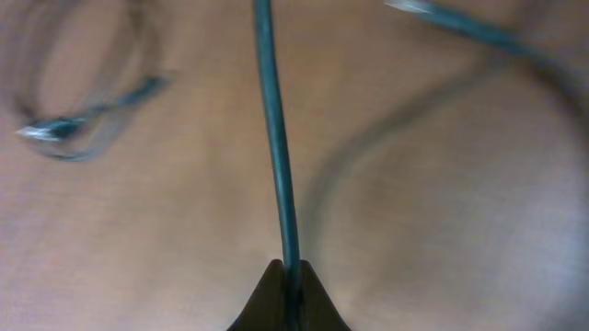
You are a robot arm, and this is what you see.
Measured point to point, the surface at (215,236) and the surface at (363,213) are 76 mm apart.
Of the surface at (170,173) and the surface at (363,213), the one nearer the lens is the surface at (363,213).
The surface at (270,197) is at a depth of 151 mm.
Of the surface at (215,236) and the surface at (569,306), the one in front from the camera's view is the surface at (569,306).
The distance from the camera to the surface at (325,139) is 149 mm.
